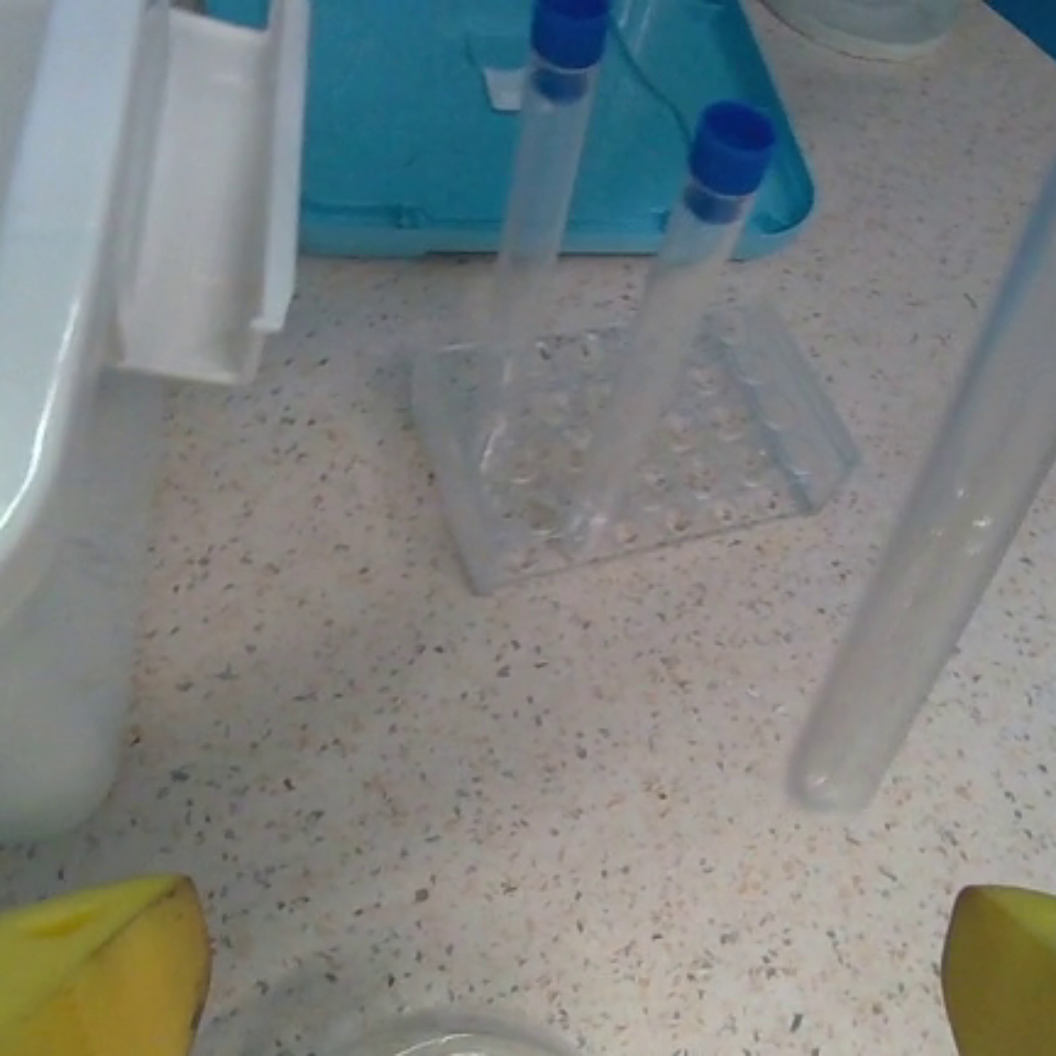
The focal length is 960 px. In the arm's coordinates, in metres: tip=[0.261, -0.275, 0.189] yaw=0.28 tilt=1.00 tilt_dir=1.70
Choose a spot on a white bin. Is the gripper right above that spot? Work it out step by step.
White bin: pixel (40, 194)
Spot straight below the gripper: (436, 1032)
Error right in the image ≈ -0.073 m
Error up in the image ≈ 0.090 m
Image right, in the arm's axes = (cos(yaw), sin(yaw)) = (cos(0.28), sin(0.28)) = (0.961, 0.276)
Image up, in the arm's axes = (-sin(yaw), cos(yaw)) = (-0.276, 0.961)
Move = error right · image right + error up · image up = -0.073 · (0.961, 0.276) + 0.090 · (-0.276, 0.961) = (-0.095, 0.066) m
Target = tip + move = (0.261, -0.275) + (-0.095, 0.066) = (0.166, -0.209) m
Length of the move = √((-0.095)² + 0.066²) = 0.116 m
Lined up (within 0.02 m)? 0.116 ≥ 0.02, so no
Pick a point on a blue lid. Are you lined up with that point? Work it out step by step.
Blue lid: pixel (732, 152)
Spot straight below the gripper: (436, 1032)
Error right in the image ≈ 0.031 m
Error up in the image ≈ 0.141 m
Image right, in the arm's axes = (cos(yaw), sin(yaw)) = (cos(0.28), sin(0.28)) = (0.961, 0.276)
Image up, in the arm's axes = (-sin(yaw), cos(yaw)) = (-0.276, 0.961)
Move = error right · image right + error up · image up = 0.031 · (0.961, 0.276) + 0.141 · (-0.276, 0.961) = (-0.009, 0.144) m
Target = tip + move = (0.261, -0.275) + (-0.009, 0.144) = (0.252, -0.131) m
Length of the move = √((-0.009)² + 0.144²) = 0.144 m
Lined up (within 0.02 m)? 0.144 ≥ 0.02, so no
